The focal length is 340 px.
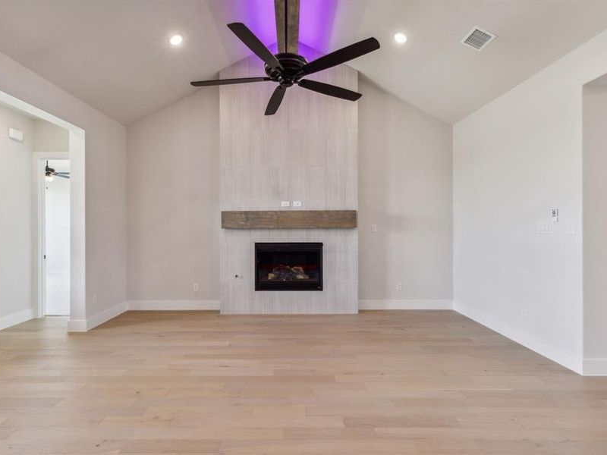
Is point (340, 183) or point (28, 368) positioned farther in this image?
point (340, 183)

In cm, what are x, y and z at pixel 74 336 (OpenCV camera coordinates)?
(-259, 123, 382)

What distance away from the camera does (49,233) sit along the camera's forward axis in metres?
9.05

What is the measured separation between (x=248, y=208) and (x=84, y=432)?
3.23 metres

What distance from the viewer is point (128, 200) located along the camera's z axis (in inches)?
200

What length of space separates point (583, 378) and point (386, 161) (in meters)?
3.40

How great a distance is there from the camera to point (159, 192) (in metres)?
5.09

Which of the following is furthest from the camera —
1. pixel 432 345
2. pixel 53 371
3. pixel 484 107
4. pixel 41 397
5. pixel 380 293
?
pixel 380 293

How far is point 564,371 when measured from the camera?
297cm

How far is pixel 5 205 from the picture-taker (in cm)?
420

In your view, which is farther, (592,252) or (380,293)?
(380,293)

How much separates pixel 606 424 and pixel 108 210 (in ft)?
17.4

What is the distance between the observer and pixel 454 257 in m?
5.14

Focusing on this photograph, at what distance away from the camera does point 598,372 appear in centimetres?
289

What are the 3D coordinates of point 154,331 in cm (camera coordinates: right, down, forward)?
(-177, 123, 403)

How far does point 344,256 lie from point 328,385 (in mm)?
2396

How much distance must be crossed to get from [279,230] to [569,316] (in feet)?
10.8

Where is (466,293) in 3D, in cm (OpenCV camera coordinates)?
(225, 92, 483)

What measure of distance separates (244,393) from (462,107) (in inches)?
169

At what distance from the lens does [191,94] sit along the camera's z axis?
5084 mm

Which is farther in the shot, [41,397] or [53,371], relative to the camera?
[53,371]

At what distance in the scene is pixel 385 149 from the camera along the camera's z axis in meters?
5.20

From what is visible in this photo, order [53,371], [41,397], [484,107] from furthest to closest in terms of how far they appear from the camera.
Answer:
[484,107] > [53,371] > [41,397]
